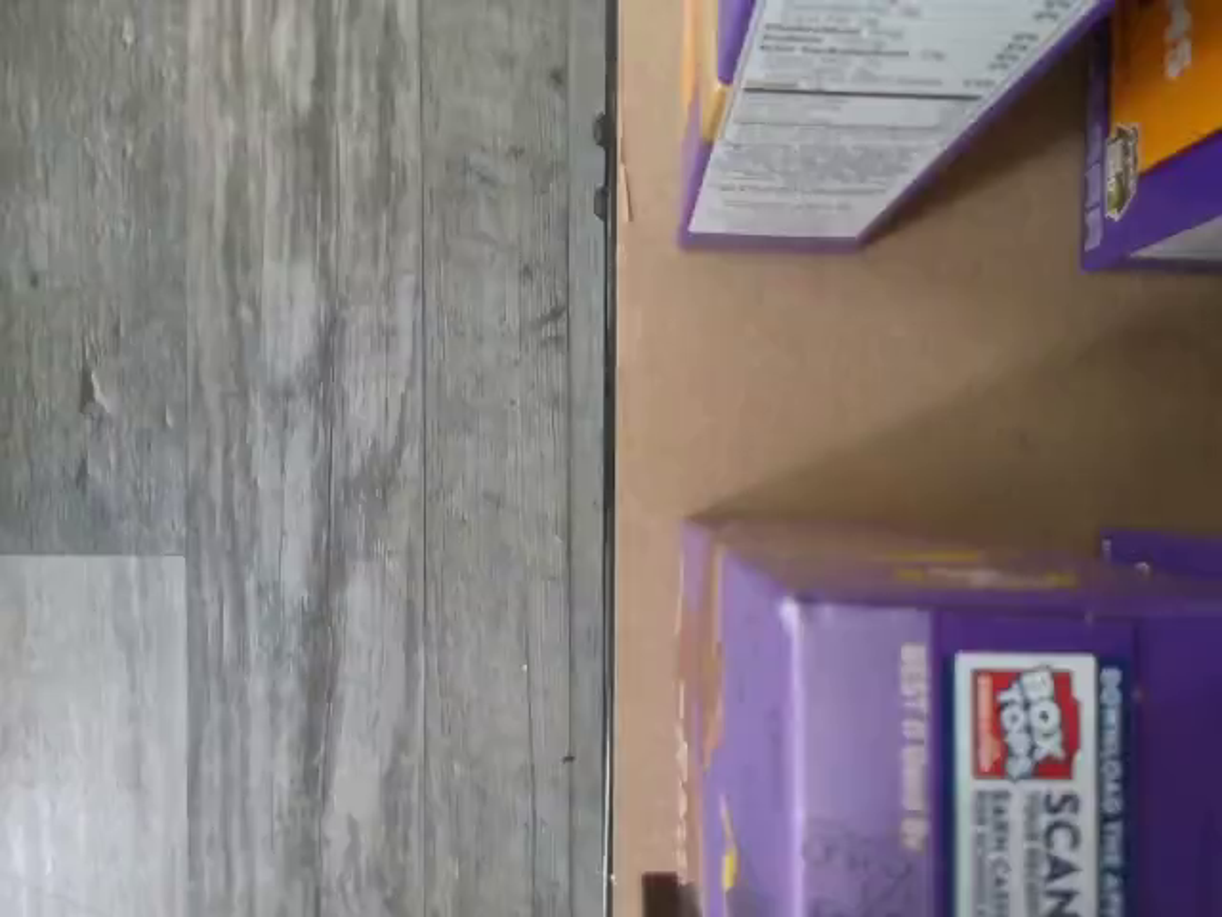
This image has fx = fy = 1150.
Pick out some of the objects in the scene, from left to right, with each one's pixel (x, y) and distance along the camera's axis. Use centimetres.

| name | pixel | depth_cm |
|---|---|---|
| purple cardboard box | [812, 123] | 19.2 |
| purple cardboard box | [871, 725] | 10.8 |
| purple cardboard box | [1154, 191] | 26.2 |

